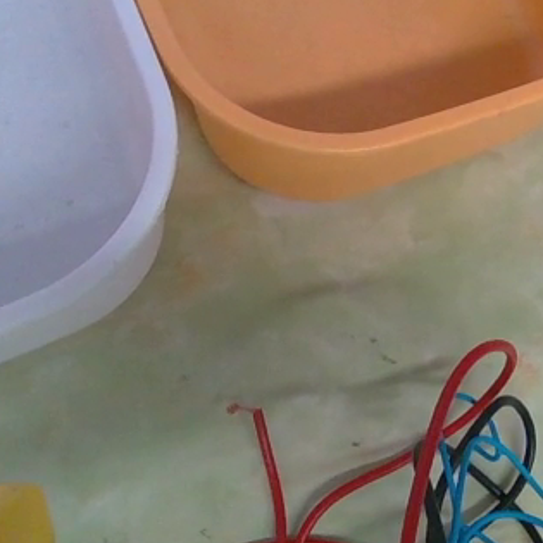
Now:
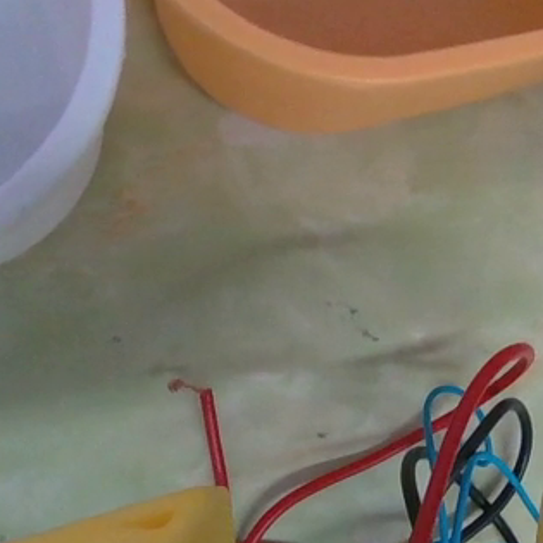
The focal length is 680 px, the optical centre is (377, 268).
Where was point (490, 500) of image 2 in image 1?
[505, 491]
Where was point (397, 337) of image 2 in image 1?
[412, 358]
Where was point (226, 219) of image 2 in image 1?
[264, 276]
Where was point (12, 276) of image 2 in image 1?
[103, 334]
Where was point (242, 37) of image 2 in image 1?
[259, 130]
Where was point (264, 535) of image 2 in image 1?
[312, 530]
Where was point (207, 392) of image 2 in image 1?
[258, 411]
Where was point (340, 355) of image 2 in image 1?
[366, 377]
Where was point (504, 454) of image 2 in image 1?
[515, 450]
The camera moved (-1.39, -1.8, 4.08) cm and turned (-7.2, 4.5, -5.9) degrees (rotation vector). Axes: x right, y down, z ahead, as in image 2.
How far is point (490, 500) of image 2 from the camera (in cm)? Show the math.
Same point in image 1: (505, 491)
Lens distortion: small
Corrected for the turn = (505, 491) rotated by (7.2, -4.5, 5.9) degrees = (429, 407)
Shift in y = 407 - 500 = -93 px
Pixels from centre = 407 - 268 = 139 px
Depth = (focal length · move down - pixels from centre · move ahead) / shift = (680 · (-1.8) - 139 · 4.08) / (-93) = (-1224 - 567.12) / (-93) = -1791.12 / (-93) = 19.3 cm
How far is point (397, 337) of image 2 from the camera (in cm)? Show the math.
Same point in image 1: (412, 358)
Lens distortion: small
Corrected for the turn = (412, 358) rotated by (7.2, -4.5, 5.9) degrees = (354, 272)
Shift in y = 272 - 337 = -65 px
Pixels from centre = 272 - 268 = 4 px
Depth = (focal length · move down - pixels from centre · move ahead) / shift = (680 · (-1.8) - 4 · 4.08) / (-65) = (-1224 - 16.32) / (-65) = -1240.32 / (-65) = 19.1 cm
